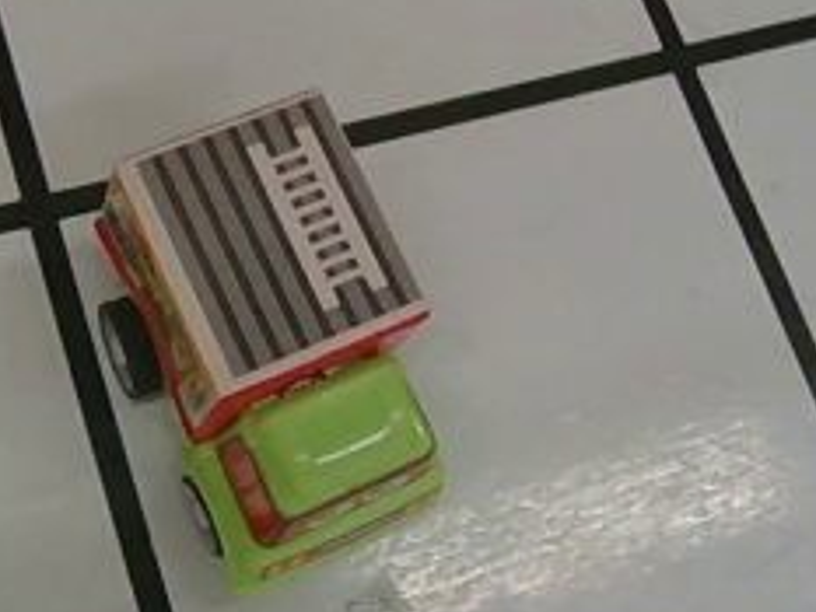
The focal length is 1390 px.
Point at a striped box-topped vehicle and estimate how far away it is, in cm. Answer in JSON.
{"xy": [267, 309], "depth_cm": 14.8}
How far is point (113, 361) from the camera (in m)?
0.177
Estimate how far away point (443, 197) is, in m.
0.197
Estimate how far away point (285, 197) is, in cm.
15.3
